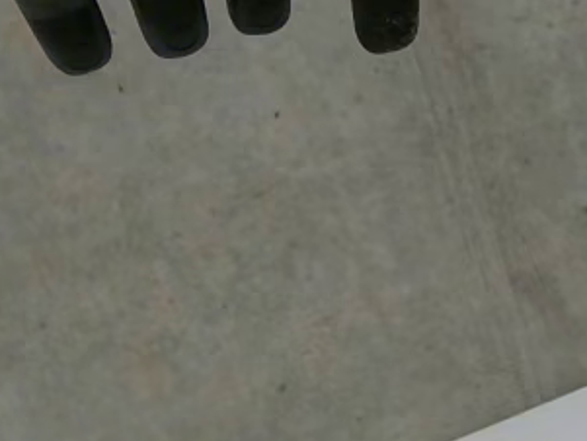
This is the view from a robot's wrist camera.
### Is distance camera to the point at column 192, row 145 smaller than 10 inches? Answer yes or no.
No.

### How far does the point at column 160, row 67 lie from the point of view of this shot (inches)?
Roughly 25.1 inches.

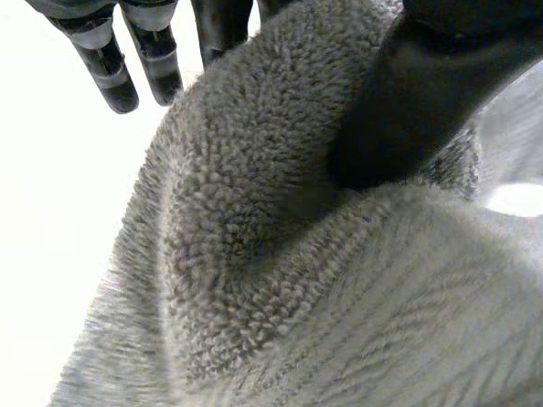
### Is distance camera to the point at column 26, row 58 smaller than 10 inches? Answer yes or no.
No.

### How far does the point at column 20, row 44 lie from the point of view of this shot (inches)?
Roughly 21.5 inches.

